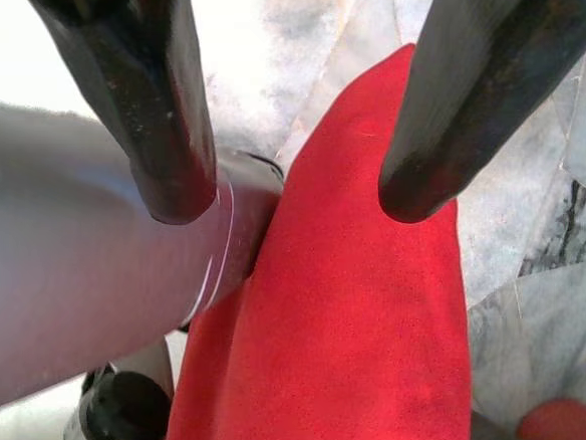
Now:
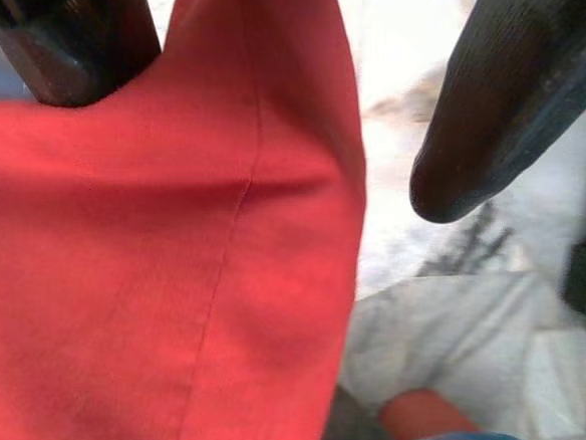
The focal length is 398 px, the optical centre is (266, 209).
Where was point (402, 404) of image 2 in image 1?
[541, 418]
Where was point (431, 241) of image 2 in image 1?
[525, 237]
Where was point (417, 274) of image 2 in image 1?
[518, 274]
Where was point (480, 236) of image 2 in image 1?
[577, 220]
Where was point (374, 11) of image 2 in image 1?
[408, 31]
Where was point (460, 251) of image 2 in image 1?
[559, 241]
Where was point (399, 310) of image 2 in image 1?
[509, 316]
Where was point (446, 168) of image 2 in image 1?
on the gripper
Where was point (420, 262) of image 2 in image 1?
[519, 261]
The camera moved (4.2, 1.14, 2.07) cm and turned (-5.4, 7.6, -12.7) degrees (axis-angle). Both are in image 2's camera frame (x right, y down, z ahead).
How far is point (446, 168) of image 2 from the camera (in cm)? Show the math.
Same point in image 1: it moves with the camera, so can't triangulate
Estimated depth ≈ 8.7 cm
